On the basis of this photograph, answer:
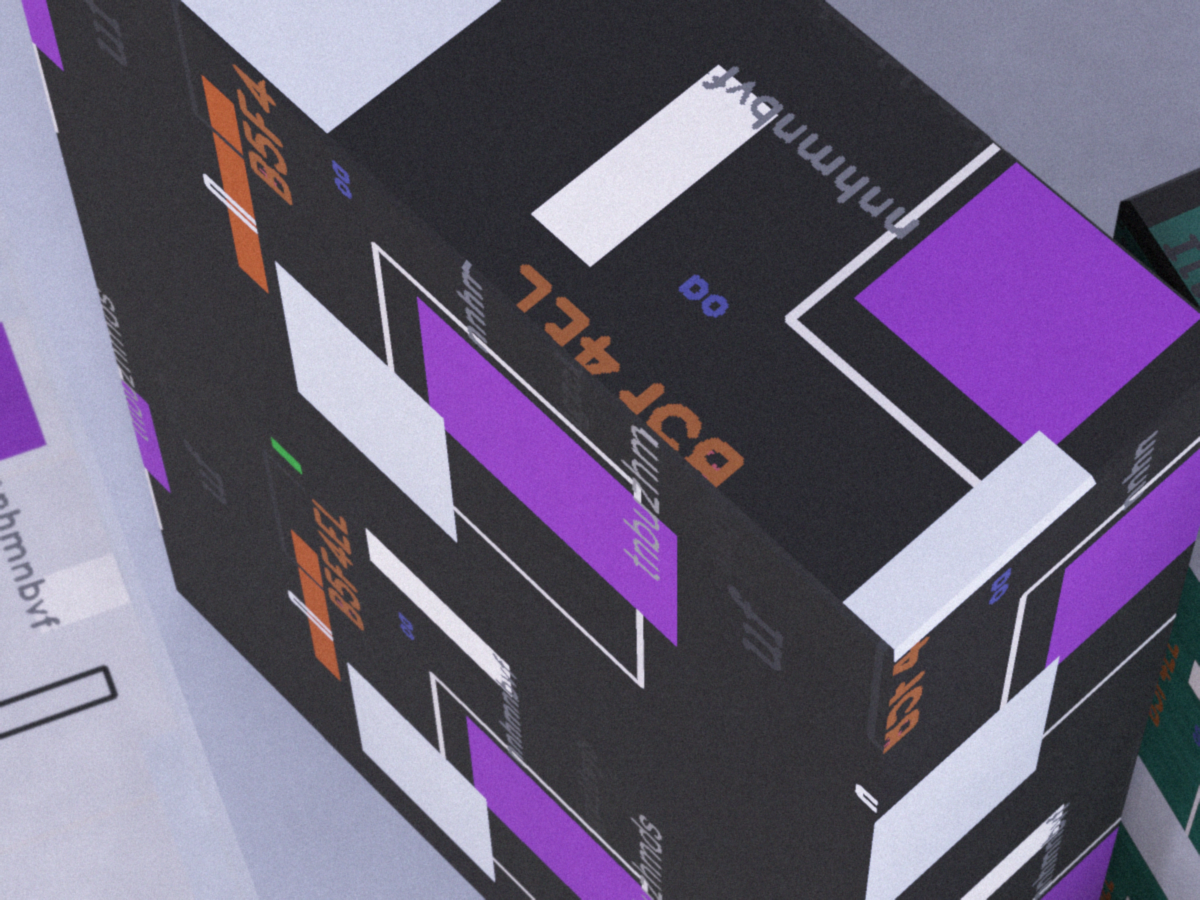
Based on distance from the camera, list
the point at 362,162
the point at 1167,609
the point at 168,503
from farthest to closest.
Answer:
the point at 168,503 > the point at 1167,609 > the point at 362,162

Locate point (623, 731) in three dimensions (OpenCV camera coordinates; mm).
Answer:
(3, 37, 481)

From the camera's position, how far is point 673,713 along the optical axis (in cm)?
45.9

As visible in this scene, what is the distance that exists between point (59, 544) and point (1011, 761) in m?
1.188

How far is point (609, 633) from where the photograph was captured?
458 millimetres

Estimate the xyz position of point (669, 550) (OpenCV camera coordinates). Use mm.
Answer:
(8, 12, 421)

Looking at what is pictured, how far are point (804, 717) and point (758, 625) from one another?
0.58 inches

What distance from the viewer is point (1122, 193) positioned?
665 mm

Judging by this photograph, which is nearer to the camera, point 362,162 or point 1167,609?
point 362,162

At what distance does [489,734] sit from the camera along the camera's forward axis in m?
0.532

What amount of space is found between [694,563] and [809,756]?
3.0cm

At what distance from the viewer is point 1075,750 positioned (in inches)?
18.70

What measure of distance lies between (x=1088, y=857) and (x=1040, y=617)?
0.113 m

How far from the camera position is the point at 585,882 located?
544mm

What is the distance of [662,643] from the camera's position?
0.445 m

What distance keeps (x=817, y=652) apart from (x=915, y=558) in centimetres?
1.8

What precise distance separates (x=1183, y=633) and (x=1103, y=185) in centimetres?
20.6

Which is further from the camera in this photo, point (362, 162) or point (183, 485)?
point (183, 485)

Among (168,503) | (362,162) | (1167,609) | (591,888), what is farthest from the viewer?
(168,503)

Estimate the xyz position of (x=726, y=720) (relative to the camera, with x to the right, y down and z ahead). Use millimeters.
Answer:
(15, 33, 445)

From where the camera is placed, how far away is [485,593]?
489mm

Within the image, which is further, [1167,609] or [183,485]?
[183,485]

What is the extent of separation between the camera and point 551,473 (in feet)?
1.431
